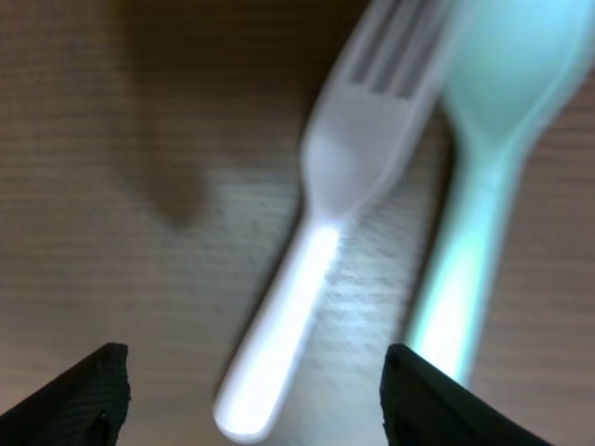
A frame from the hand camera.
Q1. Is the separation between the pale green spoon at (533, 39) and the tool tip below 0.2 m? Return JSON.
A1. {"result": true}

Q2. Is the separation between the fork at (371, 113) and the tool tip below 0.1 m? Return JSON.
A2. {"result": true}

